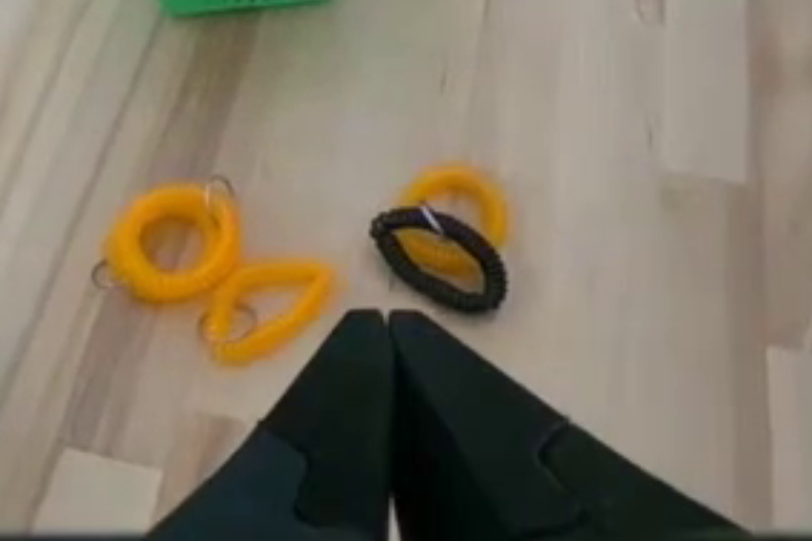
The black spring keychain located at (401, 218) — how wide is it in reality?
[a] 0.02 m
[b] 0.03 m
b

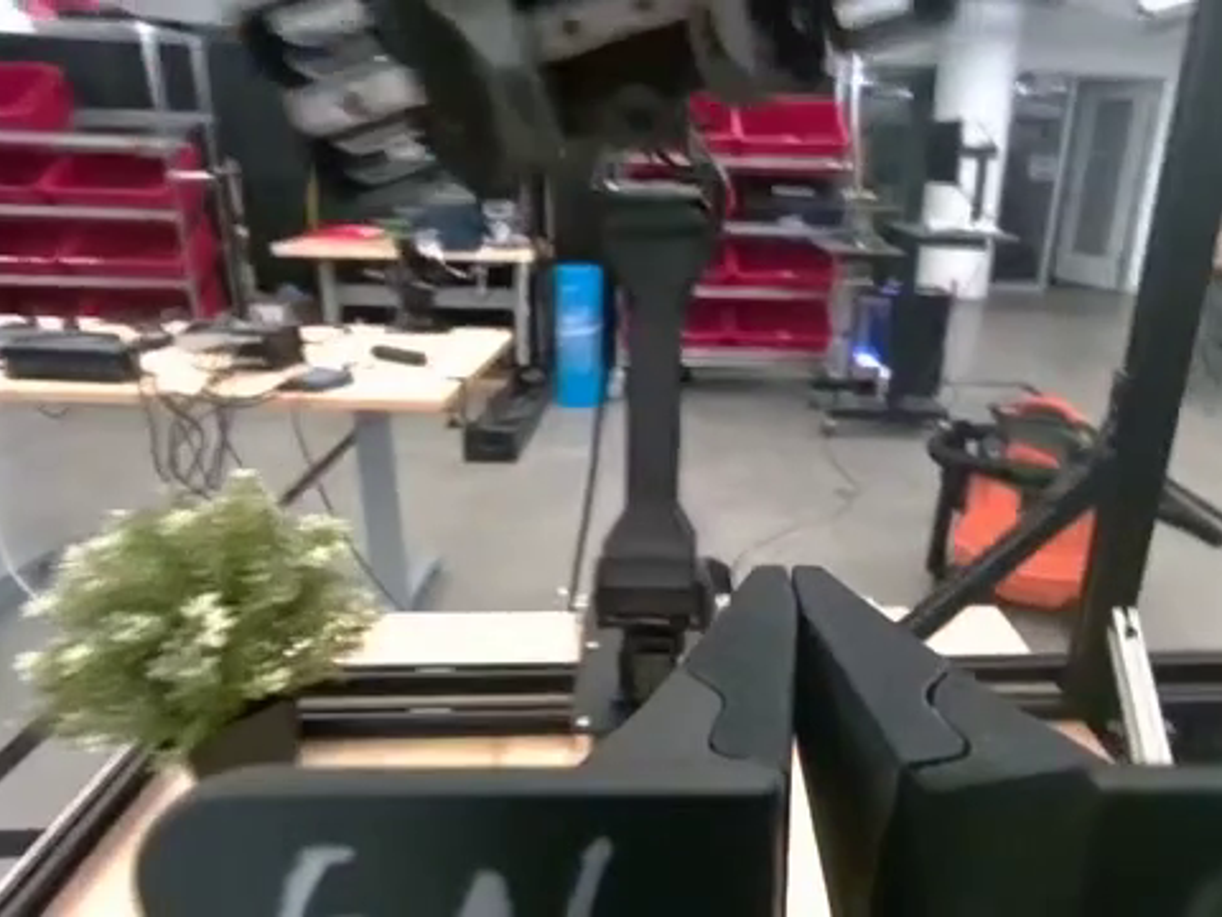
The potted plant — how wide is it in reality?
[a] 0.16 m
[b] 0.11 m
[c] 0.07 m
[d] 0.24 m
a

